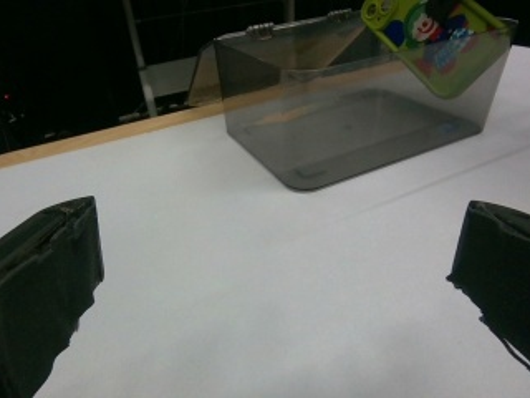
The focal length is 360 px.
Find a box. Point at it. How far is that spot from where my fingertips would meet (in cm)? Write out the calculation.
Where the fingertips would meet: pixel (274, 223), depth: about 11.4 cm
Box: pixel (335, 111), depth: about 26.4 cm
Ahead = object depth - fingertip depth = 26.4 - 11.4 = 15.0 cm
Right of the fingertips: about 5.8 cm
Down from the fingertips: about -7.2 cm
Straight-line distance = sqrt(ahead^2 + right^2 + down^2) = sqrt(15.0^2 + 5.8^2 + (-7.2)^2) = 17.6 cm
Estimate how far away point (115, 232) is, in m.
0.28
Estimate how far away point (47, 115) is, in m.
1.80
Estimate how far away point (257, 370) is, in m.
0.18
